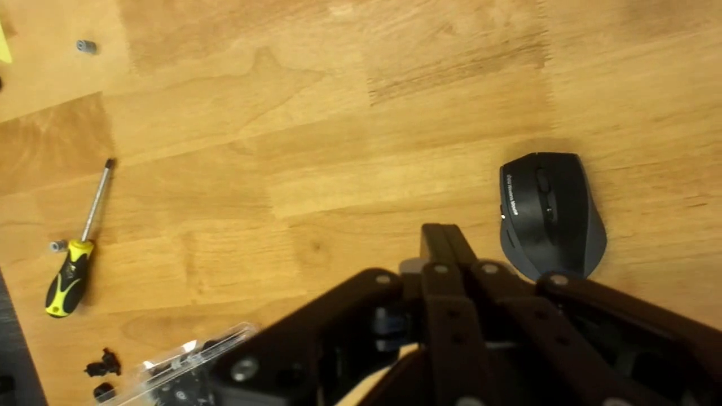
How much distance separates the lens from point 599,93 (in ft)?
0.951

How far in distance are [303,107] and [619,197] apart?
255mm

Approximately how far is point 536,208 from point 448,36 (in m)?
0.143

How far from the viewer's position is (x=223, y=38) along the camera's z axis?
1.188ft

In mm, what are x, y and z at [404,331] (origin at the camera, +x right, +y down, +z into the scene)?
(13, 38, 124)

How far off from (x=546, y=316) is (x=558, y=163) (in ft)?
0.729

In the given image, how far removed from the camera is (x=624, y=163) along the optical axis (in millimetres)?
294

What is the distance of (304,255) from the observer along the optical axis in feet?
1.260

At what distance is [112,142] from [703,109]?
1.642 ft

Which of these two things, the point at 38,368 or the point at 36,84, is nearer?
the point at 36,84

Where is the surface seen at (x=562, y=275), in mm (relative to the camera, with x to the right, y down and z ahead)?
(58, 20, 120)

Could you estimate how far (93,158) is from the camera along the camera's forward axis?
43.1 centimetres

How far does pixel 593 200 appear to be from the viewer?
0.973ft

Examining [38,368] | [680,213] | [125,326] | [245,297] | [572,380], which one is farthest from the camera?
[38,368]

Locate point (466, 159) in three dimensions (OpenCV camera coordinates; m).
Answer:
(0.082, -0.036, 0.325)

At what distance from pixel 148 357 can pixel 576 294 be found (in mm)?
487

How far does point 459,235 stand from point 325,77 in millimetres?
232

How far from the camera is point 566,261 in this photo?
0.968ft

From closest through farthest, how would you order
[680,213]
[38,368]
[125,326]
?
[680,213] → [125,326] → [38,368]

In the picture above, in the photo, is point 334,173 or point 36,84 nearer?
point 334,173

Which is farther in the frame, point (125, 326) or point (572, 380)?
point (125, 326)

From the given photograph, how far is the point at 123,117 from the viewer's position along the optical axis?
1.346 ft

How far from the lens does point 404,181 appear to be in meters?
0.343
